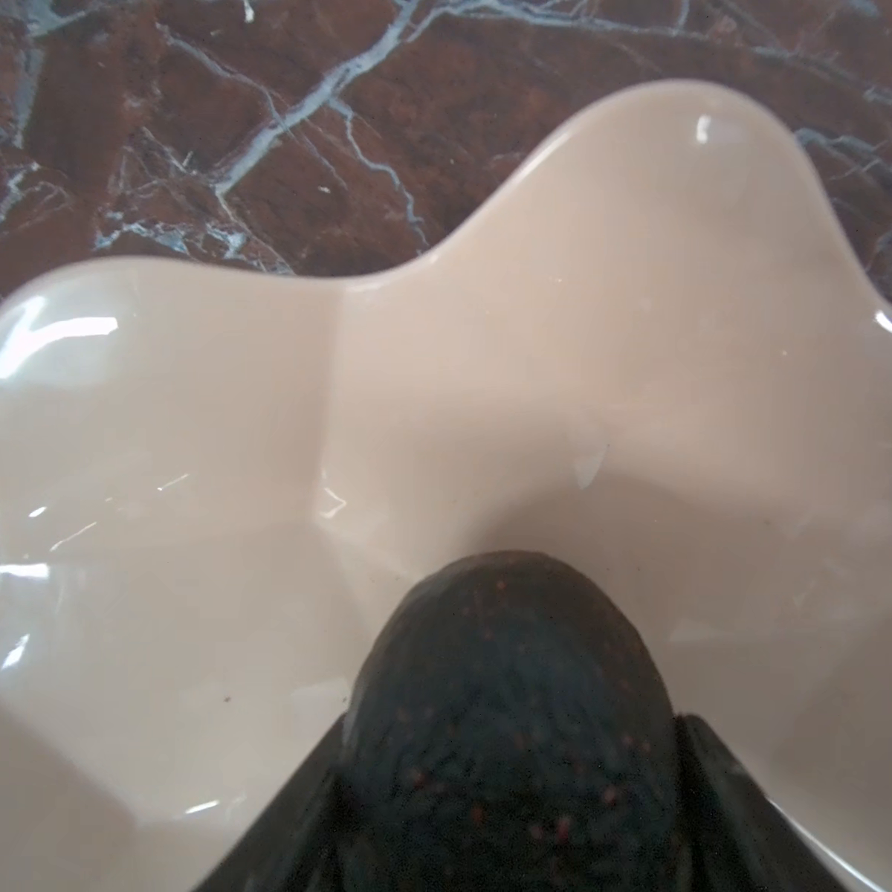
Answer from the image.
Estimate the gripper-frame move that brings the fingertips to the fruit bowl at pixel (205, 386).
left: 51 mm, up: 58 mm, forward: 20 mm
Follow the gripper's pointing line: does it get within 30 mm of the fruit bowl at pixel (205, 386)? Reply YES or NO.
NO
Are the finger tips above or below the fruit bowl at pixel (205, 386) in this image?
below
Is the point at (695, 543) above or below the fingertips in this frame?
above
